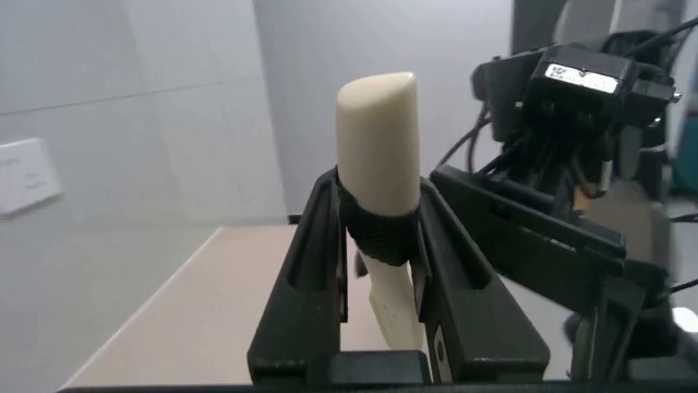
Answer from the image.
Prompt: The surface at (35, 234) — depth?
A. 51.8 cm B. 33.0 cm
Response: A

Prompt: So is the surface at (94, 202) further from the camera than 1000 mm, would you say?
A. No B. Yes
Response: A

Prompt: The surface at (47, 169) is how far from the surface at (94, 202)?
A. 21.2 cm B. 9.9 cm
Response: B

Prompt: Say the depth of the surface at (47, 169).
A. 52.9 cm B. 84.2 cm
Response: A

